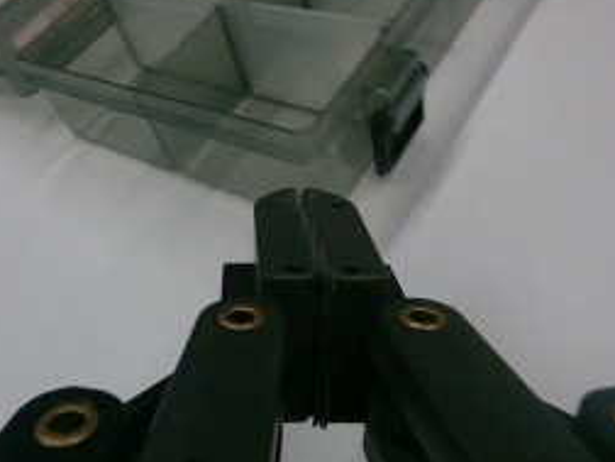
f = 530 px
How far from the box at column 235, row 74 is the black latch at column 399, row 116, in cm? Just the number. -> 7.6
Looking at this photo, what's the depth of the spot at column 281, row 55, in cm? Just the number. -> 18.7
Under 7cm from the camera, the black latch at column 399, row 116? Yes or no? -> no
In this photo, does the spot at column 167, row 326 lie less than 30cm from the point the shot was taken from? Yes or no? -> yes
